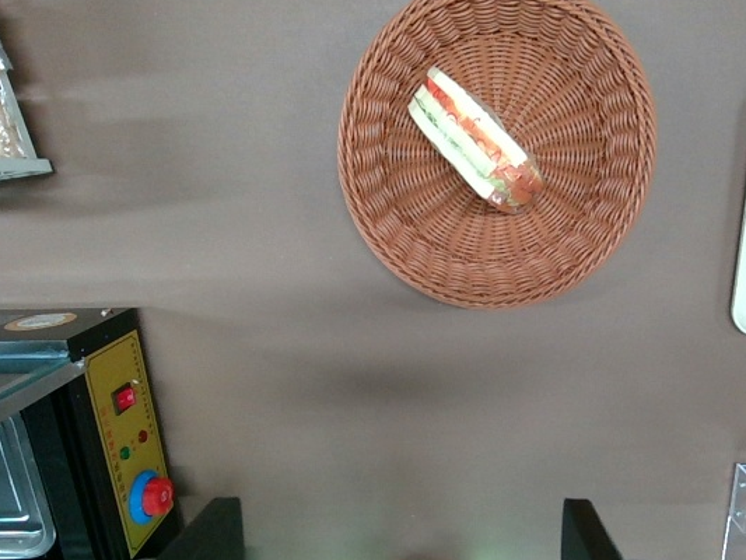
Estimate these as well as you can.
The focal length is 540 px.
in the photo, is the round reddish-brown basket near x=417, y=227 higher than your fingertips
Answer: Yes
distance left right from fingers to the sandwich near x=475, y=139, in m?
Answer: 0.04m right
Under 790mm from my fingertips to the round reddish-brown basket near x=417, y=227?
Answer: Yes
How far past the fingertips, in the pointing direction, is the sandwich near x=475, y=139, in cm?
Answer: 32cm
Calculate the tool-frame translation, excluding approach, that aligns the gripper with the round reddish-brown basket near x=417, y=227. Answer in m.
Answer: 0.02m left, 0.09m up
